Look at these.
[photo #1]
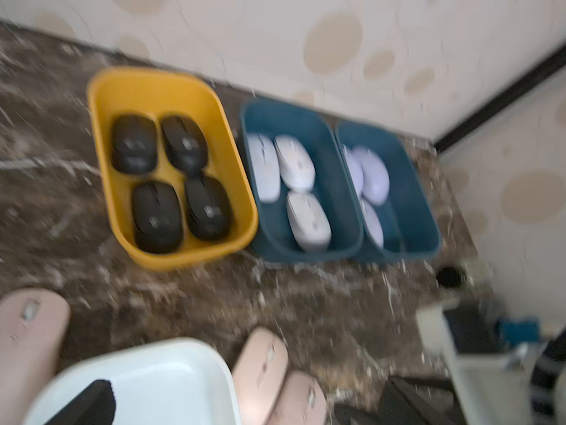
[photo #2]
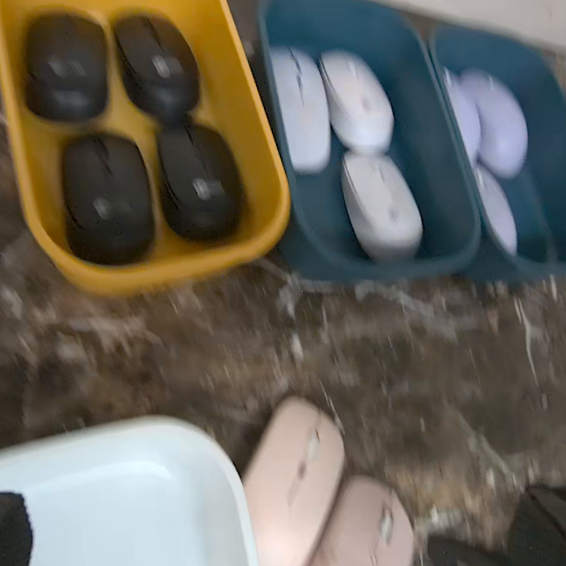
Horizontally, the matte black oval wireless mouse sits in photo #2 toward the left.
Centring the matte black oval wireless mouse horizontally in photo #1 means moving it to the right.
